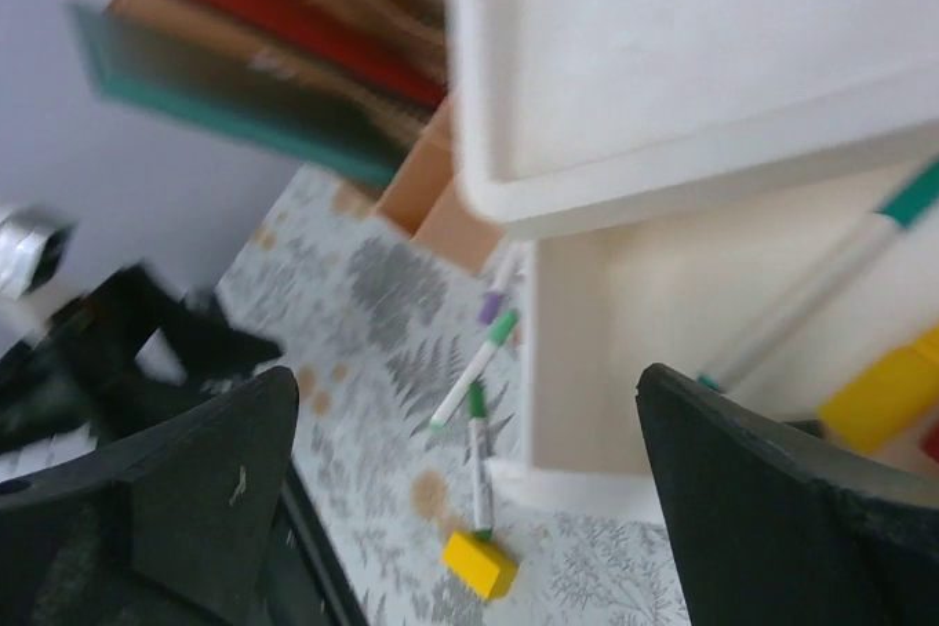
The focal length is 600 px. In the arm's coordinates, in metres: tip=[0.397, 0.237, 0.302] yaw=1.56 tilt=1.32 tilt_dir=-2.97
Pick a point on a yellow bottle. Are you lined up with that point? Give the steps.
Yellow bottle: at (905, 384)
Going straight down, the gripper lands at: (743, 475)
Error right in the image ~ 0.091 m
Error up in the image ~ 0.008 m
Image right, in the arm's axes = (cos(yaw), sin(yaw)) = (cos(1.56), sin(1.56)) = (0.011, 1.000)
Image up, in the arm's axes = (-sin(yaw), cos(yaw)) = (-1.000, 0.011)
Move = error right * image right + error up * image up = 0.091 * (0.011, 1.000) + 0.008 * (-1.000, 0.011) = (-0.007, 0.091) m
Goal = tip + move = (0.397, 0.237) + (-0.007, 0.091) = (0.390, 0.328) m
Length of the move = sqrt((-0.007)**2 + 0.091**2) = 0.091 m
Lined up (within 0.02 m)? 0.091 >= 0.02, so no
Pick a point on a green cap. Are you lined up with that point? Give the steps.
Green cap: at (499, 332)
Going straight down, the gripper lands at: (743, 475)
Error right in the image ~ -0.176 m
Error up in the image ~ 0.129 m
Image right, in the arm's axes = (cos(yaw), sin(yaw)) = (cos(1.56), sin(1.56)) = (0.011, 1.000)
Image up, in the arm's axes = (-sin(yaw), cos(yaw)) = (-1.000, 0.011)
Move = error right * image right + error up * image up = -0.176 * (0.011, 1.000) + 0.129 * (-1.000, 0.011) = (-0.131, -0.175) m
Goal = tip + move = (0.397, 0.237) + (-0.131, -0.175) = (0.266, 0.062) m
Length of the move = sqrt((-0.131)**2 + (-0.175)**2) = 0.219 m
Lined up (within 0.02 m)? 0.219 >= 0.02, so no
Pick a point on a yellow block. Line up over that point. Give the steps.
Yellow block: at (483, 567)
Going straight down, the gripper lands at: (743, 475)
Error right in the image ~ -0.182 m
Error up in the image ~ -0.055 m
Image right, in the arm's axes = (cos(yaw), sin(yaw)) = (cos(1.56), sin(1.56)) = (0.011, 1.000)
Image up, in the arm's axes = (-sin(yaw), cos(yaw)) = (-1.000, 0.011)
Move = error right * image right + error up * image up = -0.182 * (0.011, 1.000) + (-0.055) * (-1.000, 0.011) = (0.053, -0.183) m
Goal = tip + move = (0.397, 0.237) + (0.053, -0.183) = (0.450, 0.054) m
Length of the move = sqrt(0.053**2 + (-0.183)**2) = 0.191 m
Lined up before moving (within 0.02 m)? 0.191 >= 0.02, so no
